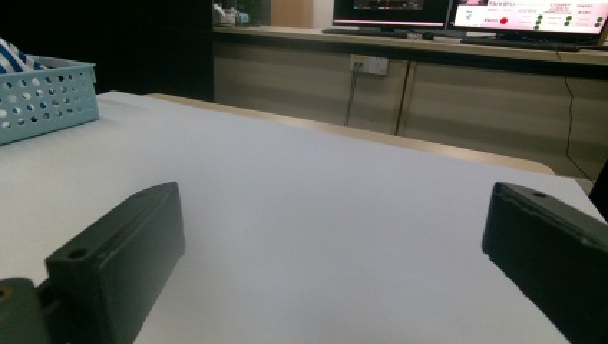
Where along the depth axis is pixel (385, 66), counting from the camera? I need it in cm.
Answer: Its depth is about 138.9 centimetres.
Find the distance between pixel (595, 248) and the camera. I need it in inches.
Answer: Approximately 2.4 inches.
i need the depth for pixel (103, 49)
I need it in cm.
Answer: Looks like 95.7 centimetres.
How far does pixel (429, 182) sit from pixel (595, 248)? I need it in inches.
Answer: Just about 11.3 inches.
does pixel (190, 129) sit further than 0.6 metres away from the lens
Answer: nope
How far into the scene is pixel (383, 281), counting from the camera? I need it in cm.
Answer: Roughly 21.2 centimetres.
